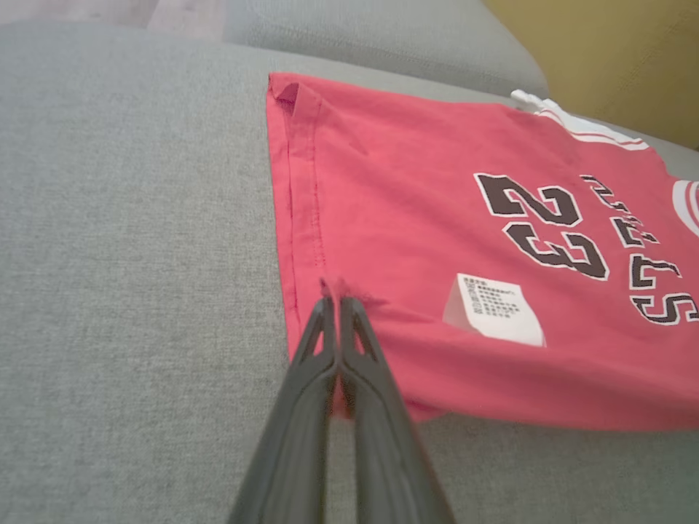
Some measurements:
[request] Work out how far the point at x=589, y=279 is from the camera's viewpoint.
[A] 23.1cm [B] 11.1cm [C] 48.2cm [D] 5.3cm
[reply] [A] 23.1cm
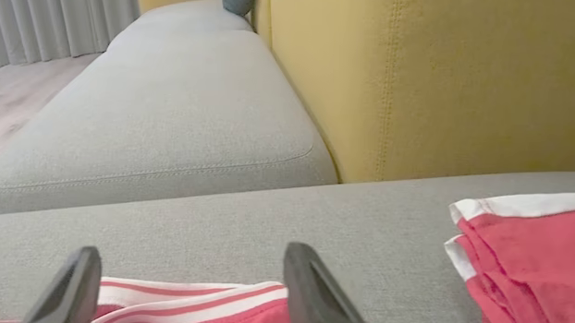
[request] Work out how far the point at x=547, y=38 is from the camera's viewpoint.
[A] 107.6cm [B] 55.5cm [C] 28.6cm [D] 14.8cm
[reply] [B] 55.5cm
